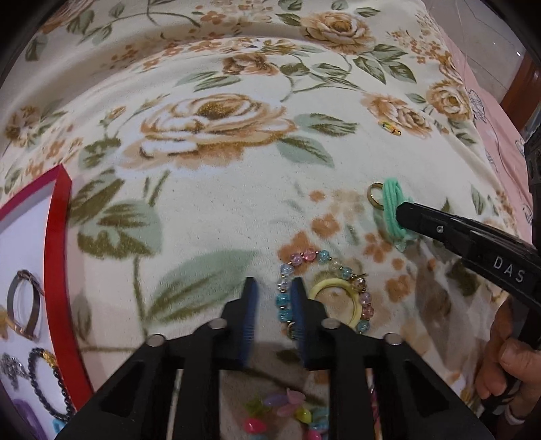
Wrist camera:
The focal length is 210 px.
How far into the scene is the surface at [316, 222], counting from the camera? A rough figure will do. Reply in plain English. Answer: In this image, the depth of the surface at [316, 222] is roughly 14 cm.
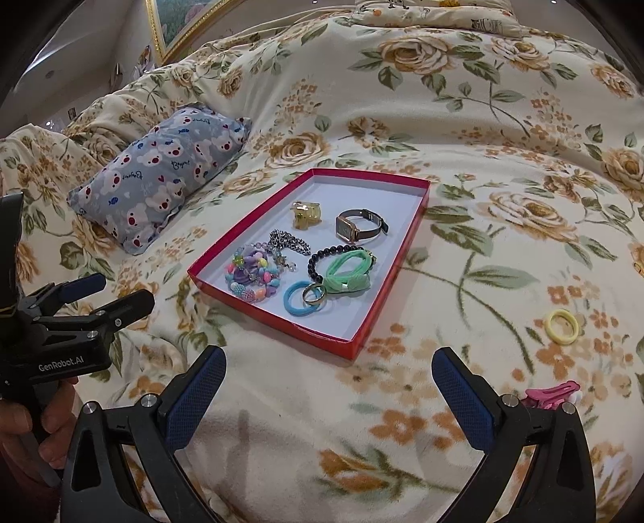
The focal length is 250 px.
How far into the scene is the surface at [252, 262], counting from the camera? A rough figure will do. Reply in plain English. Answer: In this image, the depth of the surface at [252, 262] is roughly 27 cm.
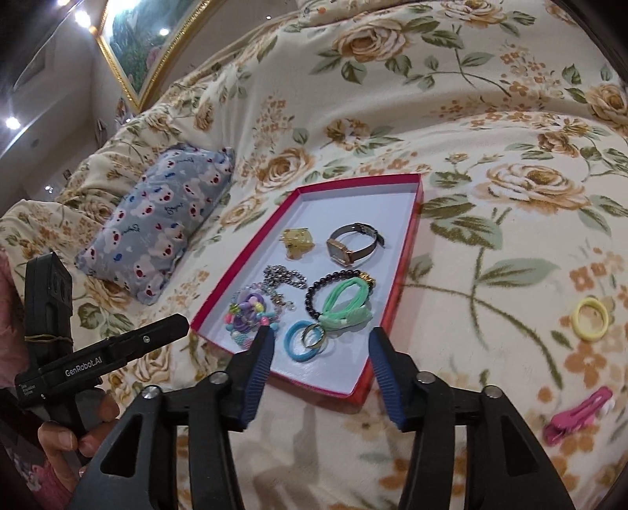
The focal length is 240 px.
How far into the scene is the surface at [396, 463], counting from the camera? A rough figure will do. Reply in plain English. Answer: In this image, the depth of the surface at [396, 463] is roughly 10 cm.
